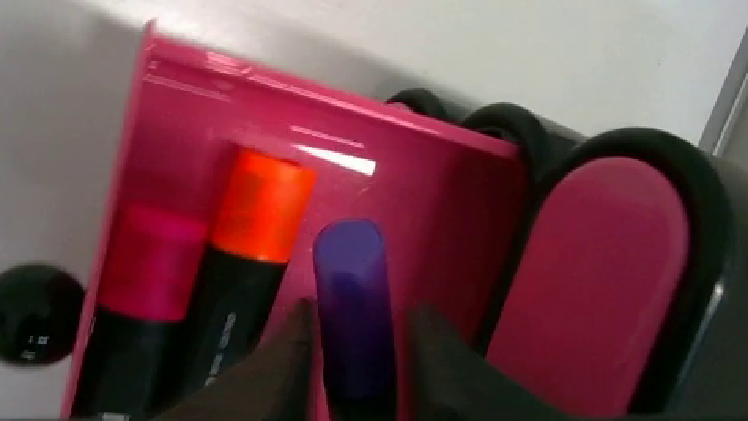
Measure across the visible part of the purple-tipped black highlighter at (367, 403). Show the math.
Real size ~ 1.4 cm
Opposite edges: (328, 407), (396, 401)
Apparent size = sqrt((396 - 328)**2 + (407 - 401)**2) = 68 px
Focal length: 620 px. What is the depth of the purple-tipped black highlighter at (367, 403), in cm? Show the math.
Depth = focal length * real size / apparent size = 620 * 1.4 / 68 = 12.8 cm
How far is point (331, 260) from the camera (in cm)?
12.3
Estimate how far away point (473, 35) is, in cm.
31.0
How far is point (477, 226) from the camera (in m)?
0.23
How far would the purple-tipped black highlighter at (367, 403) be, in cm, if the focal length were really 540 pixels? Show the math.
Depth = focal length * real size / apparent size = 540 * 1.4 / 68 = 11.1 cm
